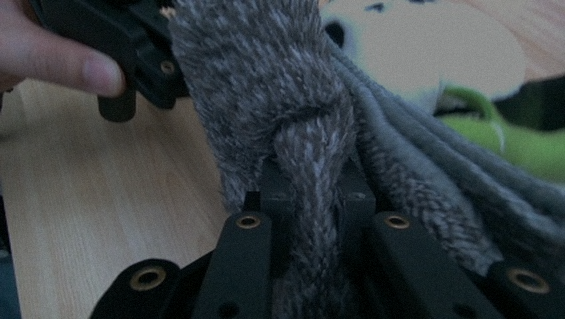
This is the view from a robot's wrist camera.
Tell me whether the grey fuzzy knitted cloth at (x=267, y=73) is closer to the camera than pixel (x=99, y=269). Yep
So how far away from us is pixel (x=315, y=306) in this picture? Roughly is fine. 77 millimetres
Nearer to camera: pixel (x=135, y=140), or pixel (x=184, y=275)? Pixel (x=184, y=275)
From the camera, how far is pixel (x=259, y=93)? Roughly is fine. 84 millimetres
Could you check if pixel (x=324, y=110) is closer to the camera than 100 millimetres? Yep
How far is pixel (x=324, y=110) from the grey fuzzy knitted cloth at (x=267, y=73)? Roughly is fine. 20 millimetres
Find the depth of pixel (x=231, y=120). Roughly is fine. 90 millimetres
